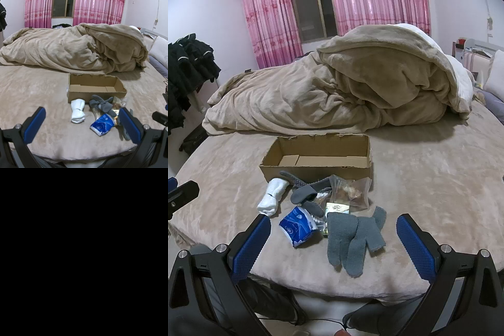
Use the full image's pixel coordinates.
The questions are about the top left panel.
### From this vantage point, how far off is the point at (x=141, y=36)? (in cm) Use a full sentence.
The z-distance from the camera to the point at (x=141, y=36) is 36.7 centimeters.

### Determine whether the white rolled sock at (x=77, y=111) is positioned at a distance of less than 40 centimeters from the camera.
Yes.

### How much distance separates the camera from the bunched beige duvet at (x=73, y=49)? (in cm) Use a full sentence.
From the viewpoint of this photo, the bunched beige duvet at (x=73, y=49) is 46.0 centimeters away.

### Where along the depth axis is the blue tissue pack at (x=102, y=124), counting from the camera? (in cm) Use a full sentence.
Along the camera's viewing axis, the blue tissue pack at (x=102, y=124) is 27.2 centimeters out.

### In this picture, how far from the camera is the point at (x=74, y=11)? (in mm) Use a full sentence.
The camera is separated from the point at (x=74, y=11) by 1896 millimeters.

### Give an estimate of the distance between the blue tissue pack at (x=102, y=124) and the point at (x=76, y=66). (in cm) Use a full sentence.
Measured in 3D, the distance from the blue tissue pack at (x=102, y=124) to the point at (x=76, y=66) is 36.2 centimeters.

